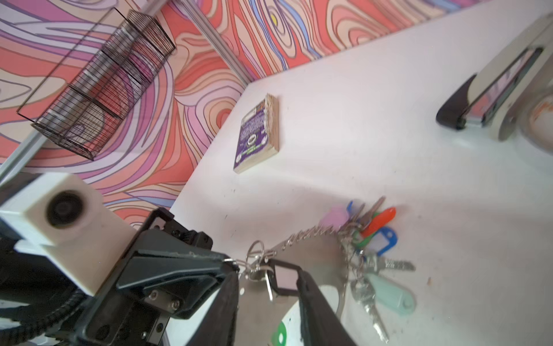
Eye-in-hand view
Trimming the picture strip by strip from its top, does the stapler at 492,97 survive longer than the key at 363,292?
No

If the image is given a quarter turn counterclockwise, would the key at 363,292 end up below or above the stapler at 492,97?
Below

In a 1x2 grid whose cells are indexed by decreasing x, which cell contains the stapler at 492,97, column 1 or column 0?
Column 0

Suppose the photo is turned upside down. Does the key at 363,292 end up nearer the bottom than the stapler at 492,97?
No

In the camera view, which side of the key at 363,292, left or right, faces toward the gripper?
Left

